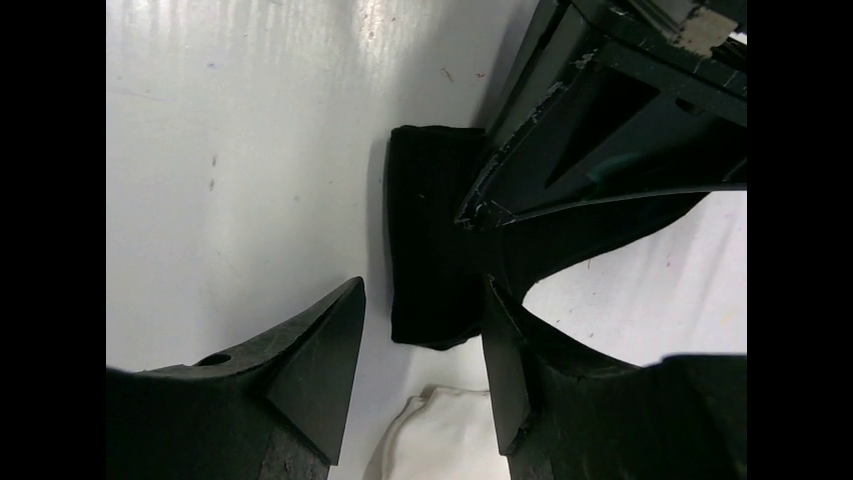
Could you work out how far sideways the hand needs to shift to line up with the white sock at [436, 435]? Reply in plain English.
The side offset from the fingertips to the white sock at [436, 435] works out to 0.7 cm right.

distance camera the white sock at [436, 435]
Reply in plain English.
In camera coordinates, the white sock at [436, 435] has a depth of 19.6 cm.

